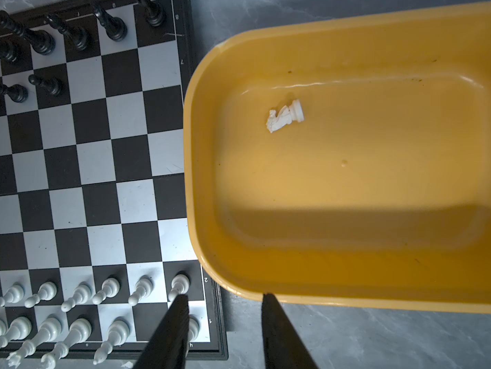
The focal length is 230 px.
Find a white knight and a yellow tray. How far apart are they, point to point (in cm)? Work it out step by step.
White knight: at (284, 115), depth ≈ 19.5 cm
Yellow tray: at (366, 296), depth ≈ 14.4 cm
Offset in the image plane ≈ 12.3 cm
Depth offset = 19.5 - 14.4 = 5.1 cm
Distance = √(offset in the image plane² + depth offset²) = √(12.3² + 5.1²) = 13.3 cm
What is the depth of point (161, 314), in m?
0.21
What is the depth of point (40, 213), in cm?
22.6
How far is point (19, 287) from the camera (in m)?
0.23
